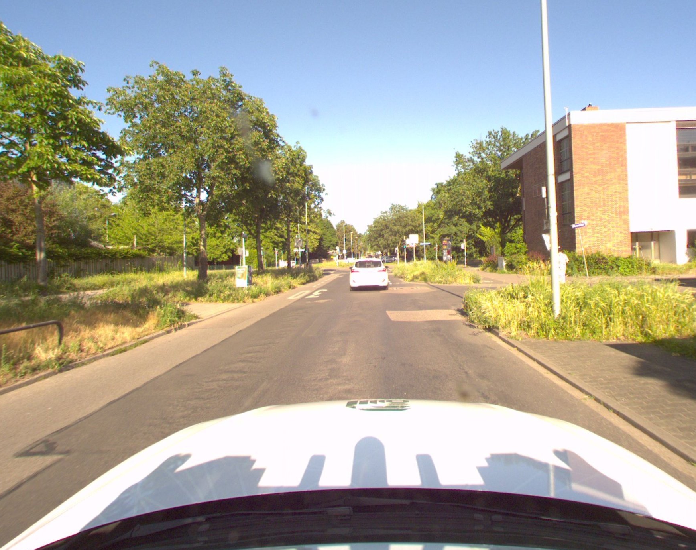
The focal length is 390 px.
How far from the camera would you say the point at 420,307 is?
11.0 metres

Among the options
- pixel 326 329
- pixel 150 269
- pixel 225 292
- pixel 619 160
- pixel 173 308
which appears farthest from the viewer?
pixel 150 269

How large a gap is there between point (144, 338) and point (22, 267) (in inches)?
632

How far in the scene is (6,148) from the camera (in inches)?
374

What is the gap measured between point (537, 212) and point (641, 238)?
280 inches

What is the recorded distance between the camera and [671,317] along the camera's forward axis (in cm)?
582

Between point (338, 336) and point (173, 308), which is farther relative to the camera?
point (173, 308)

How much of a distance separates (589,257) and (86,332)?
21715 mm

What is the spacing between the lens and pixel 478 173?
4486 centimetres

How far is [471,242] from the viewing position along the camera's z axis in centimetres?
7104

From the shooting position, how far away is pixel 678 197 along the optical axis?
23.3 m

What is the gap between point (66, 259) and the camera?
866 inches

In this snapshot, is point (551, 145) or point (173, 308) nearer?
point (551, 145)

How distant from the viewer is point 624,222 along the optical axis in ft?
77.1

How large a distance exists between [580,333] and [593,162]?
73.7ft

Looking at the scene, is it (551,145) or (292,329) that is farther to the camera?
(292,329)

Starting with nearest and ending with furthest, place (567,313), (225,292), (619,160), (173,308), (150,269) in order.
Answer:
(567,313)
(173,308)
(225,292)
(619,160)
(150,269)

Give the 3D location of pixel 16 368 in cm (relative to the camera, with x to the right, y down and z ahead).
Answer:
(-456, 126, 576)

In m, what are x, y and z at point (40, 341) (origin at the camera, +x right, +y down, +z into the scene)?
(-5.32, 1.12, 7.17)

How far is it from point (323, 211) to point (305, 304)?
1024 inches

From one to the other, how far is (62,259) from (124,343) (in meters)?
17.8

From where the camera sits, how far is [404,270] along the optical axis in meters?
27.2

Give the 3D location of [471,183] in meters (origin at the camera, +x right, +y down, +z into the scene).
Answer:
(13.81, -10.06, 41.56)
